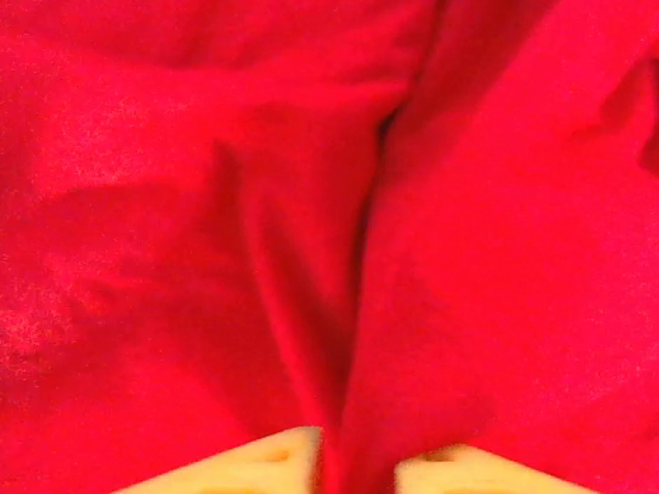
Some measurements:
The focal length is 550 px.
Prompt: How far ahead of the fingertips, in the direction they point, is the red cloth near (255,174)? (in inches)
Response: 2.6 inches.

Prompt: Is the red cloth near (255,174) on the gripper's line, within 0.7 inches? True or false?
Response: False.

